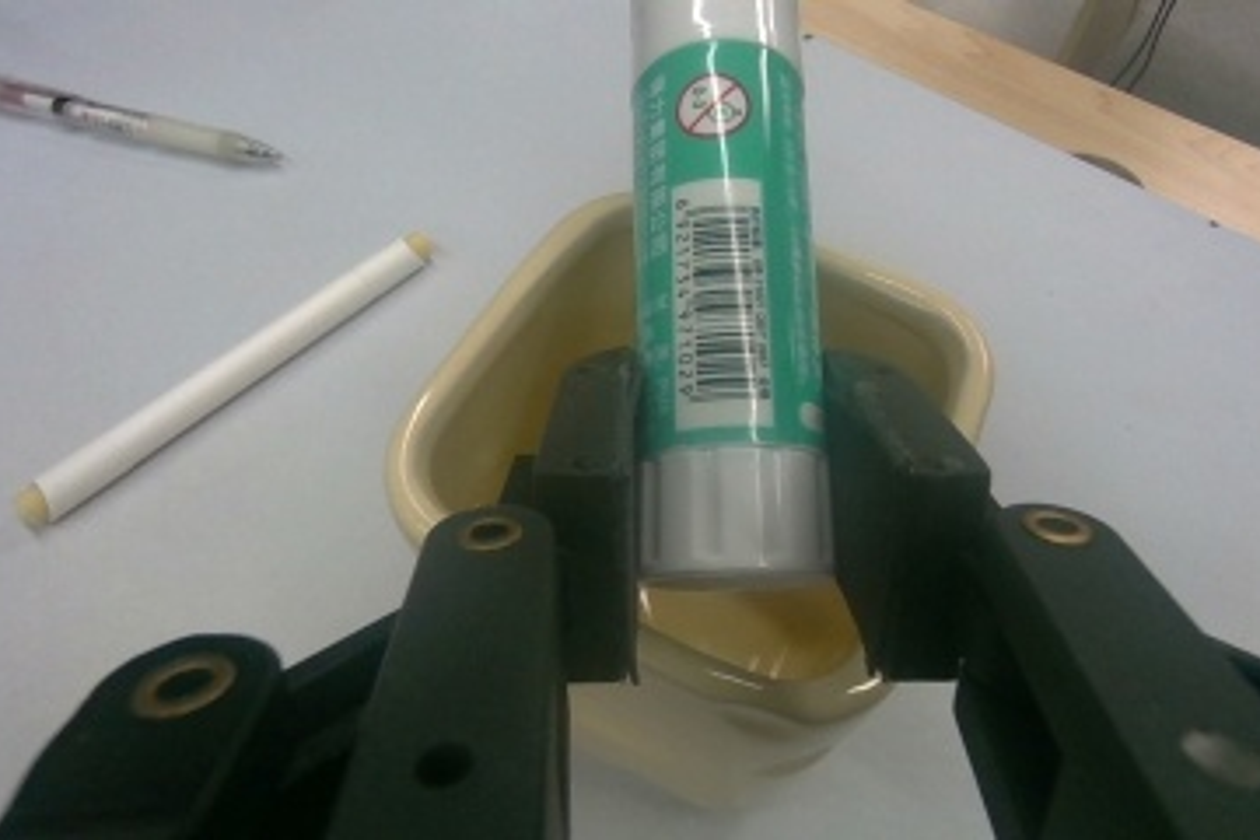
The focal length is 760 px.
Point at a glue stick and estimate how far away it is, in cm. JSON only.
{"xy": [733, 502], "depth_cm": 9.1}
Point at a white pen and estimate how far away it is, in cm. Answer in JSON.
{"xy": [152, 131], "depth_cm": 30.3}
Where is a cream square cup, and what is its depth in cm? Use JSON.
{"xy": [754, 691], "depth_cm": 9.7}
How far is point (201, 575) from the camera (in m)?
0.212
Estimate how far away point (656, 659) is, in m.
0.088
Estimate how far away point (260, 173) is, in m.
0.305
